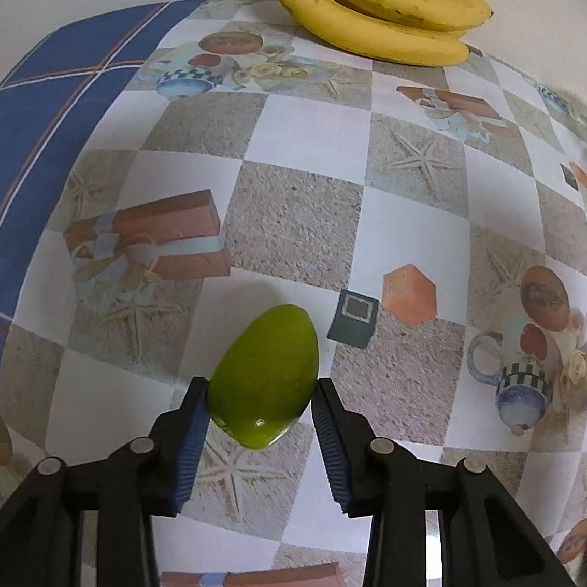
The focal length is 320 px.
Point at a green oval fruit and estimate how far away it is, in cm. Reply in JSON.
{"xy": [265, 377], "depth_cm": 10.3}
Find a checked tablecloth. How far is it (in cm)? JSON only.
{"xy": [304, 206], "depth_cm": 15.7}
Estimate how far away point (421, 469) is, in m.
0.071
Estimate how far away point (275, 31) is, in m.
0.202
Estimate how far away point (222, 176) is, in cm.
16.4
